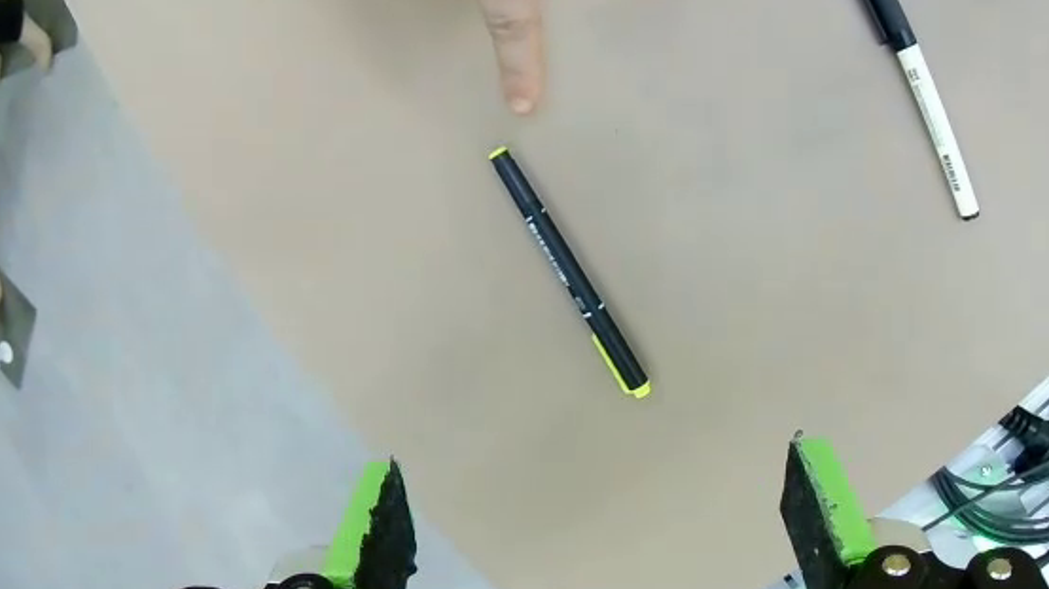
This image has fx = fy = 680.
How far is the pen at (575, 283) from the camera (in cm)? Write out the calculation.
Physical size ≈ 13.5 cm
Endpoints: (495, 150), (643, 397)
Apparent size = √((643 − 495)² + (397 − 150)²) = 288 px
Depth = focal length × physical size ÷ apparent size = 680 × 13.5 ÷ 288 = 31.9 cm
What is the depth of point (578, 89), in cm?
30.7
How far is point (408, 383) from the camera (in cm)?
33.9
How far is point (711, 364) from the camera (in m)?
0.323
